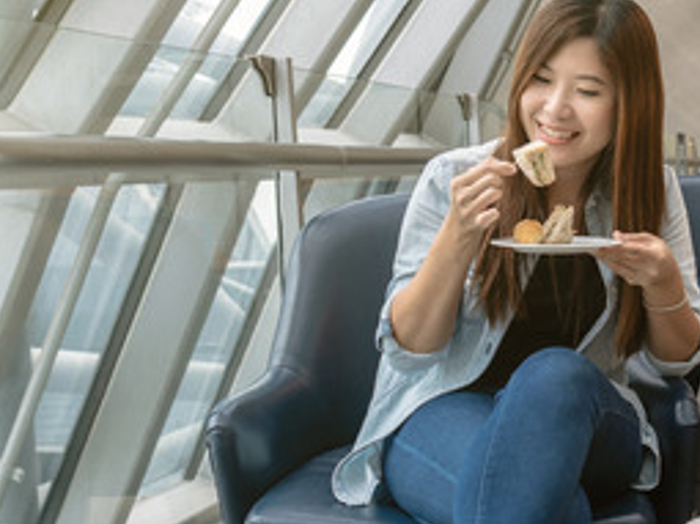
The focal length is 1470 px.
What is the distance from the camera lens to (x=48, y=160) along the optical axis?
234 centimetres

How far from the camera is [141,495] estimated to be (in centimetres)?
317

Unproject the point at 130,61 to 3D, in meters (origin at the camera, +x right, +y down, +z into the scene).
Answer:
(-0.38, -0.36, 2.81)

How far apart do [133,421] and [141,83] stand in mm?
727

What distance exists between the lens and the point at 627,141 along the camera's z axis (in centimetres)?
234

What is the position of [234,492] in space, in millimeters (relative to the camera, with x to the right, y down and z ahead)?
(-172, 352, 2301)

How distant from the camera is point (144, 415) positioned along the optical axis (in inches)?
126

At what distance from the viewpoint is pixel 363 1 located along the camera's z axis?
5.99 meters

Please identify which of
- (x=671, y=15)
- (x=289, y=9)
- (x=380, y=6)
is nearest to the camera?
(x=289, y=9)

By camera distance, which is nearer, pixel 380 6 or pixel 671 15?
pixel 380 6

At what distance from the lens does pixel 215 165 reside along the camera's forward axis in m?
3.01

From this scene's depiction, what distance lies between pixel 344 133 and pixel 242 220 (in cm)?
106

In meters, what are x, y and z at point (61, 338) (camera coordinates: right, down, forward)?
(-0.51, 0.14, 2.81)

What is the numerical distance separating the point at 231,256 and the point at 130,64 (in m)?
0.61

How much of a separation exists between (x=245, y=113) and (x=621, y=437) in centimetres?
150

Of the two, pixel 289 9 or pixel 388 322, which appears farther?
pixel 289 9

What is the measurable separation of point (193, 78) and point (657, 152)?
1.11m

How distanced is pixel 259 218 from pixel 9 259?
39.1 inches

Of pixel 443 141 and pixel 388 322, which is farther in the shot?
pixel 443 141

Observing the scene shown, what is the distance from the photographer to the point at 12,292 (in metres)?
2.51

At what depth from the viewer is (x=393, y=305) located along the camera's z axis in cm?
231

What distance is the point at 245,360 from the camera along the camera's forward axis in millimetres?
3491

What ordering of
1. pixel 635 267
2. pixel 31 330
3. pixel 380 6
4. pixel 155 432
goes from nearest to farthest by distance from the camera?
pixel 635 267 → pixel 31 330 → pixel 155 432 → pixel 380 6
